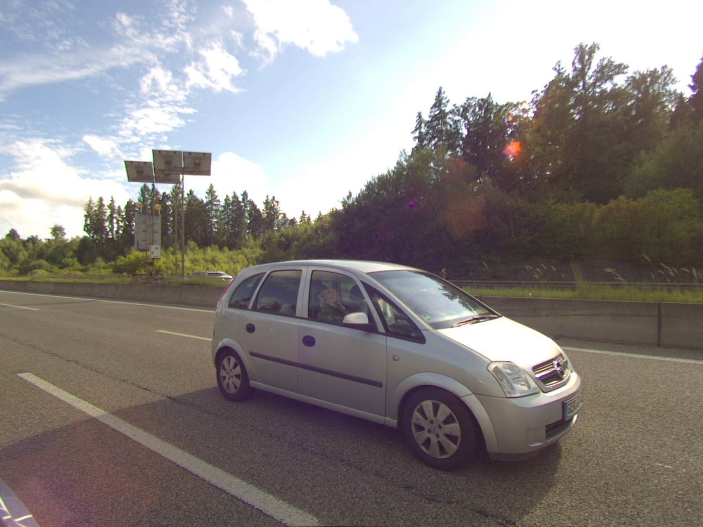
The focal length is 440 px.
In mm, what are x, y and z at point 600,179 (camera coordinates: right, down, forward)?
(31802, -10445, 57247)

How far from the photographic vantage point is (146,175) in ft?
77.7

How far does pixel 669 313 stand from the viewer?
27.5 feet

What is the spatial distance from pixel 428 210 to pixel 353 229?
7.10 meters

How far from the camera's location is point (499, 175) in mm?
80601

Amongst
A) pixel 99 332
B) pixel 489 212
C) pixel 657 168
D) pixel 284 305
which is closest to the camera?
pixel 284 305

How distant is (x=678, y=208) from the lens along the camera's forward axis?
95.4 feet

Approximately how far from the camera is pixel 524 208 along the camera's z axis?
3624 cm

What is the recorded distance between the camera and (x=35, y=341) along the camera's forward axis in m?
9.28

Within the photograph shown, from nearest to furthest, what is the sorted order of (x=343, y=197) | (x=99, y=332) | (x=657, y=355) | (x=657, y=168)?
(x=657, y=355) → (x=99, y=332) → (x=343, y=197) → (x=657, y=168)

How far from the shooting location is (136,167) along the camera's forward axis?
23.1m

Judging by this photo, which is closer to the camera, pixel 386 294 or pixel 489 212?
pixel 386 294

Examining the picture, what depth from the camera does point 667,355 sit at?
743 cm

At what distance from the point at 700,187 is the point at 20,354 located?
51528mm

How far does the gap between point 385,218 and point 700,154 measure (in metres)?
32.5

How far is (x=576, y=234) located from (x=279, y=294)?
32.4 m

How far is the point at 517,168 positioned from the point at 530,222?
48015mm

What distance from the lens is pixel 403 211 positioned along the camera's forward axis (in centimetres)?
3651

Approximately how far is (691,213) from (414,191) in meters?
21.1

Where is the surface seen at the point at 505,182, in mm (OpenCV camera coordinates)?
(27235, -13863, 78529)

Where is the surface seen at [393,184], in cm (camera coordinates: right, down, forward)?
(355, -659, 3772)

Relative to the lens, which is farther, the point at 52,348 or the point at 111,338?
the point at 111,338
